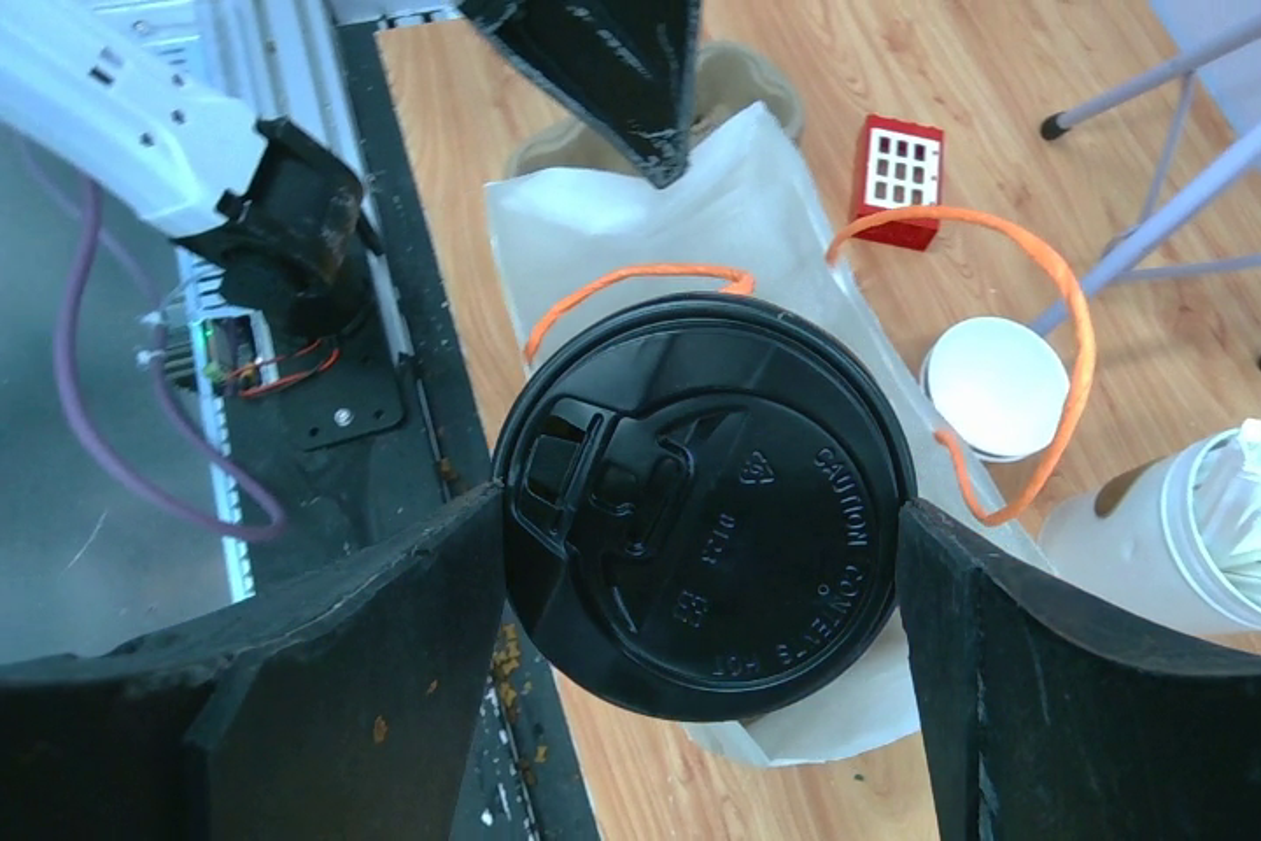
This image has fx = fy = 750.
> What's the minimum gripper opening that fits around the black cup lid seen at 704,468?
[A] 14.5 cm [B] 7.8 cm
[B] 7.8 cm
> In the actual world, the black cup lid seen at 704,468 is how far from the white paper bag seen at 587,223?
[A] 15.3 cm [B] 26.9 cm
[A] 15.3 cm
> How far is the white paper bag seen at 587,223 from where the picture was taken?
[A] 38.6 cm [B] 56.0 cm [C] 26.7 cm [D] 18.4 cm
[C] 26.7 cm
